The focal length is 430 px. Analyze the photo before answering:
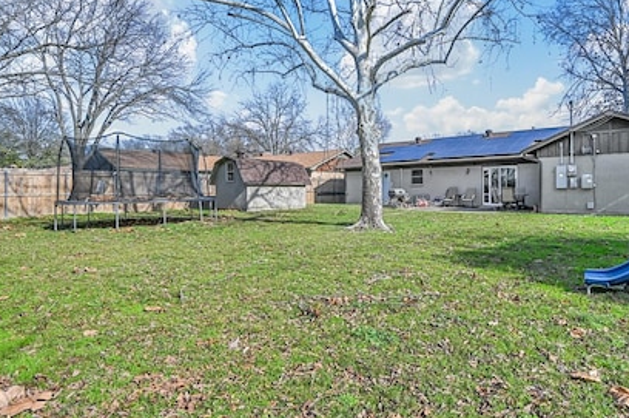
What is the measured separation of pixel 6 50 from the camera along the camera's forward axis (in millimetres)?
17032

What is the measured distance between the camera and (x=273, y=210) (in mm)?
20559

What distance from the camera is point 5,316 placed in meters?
4.40

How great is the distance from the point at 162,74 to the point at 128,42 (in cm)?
202

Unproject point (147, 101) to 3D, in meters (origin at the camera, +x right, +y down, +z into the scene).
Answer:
(-8.43, -5.61, 23.34)

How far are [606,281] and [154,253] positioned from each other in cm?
702

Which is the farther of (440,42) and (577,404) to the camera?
(440,42)

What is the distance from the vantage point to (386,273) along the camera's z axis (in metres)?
5.56

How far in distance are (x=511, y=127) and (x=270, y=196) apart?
15.8 m

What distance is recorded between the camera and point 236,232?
11220mm

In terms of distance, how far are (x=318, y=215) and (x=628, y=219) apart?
1068 centimetres

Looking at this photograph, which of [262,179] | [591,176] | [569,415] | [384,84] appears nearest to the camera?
[569,415]

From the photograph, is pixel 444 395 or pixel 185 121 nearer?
pixel 444 395

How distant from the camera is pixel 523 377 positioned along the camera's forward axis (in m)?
2.59

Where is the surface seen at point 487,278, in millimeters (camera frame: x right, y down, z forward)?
(2182, 865, 5106)

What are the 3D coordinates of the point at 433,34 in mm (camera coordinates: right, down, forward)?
(2854, -4123, 9709)

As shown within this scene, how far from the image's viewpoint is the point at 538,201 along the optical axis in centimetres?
1771

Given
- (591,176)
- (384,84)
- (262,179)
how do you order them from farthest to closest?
(262,179), (591,176), (384,84)

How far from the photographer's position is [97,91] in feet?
77.1

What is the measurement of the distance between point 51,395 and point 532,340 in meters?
3.27

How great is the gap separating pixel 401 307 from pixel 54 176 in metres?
18.7

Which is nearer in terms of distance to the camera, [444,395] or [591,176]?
[444,395]

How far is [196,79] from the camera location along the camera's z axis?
23651 mm
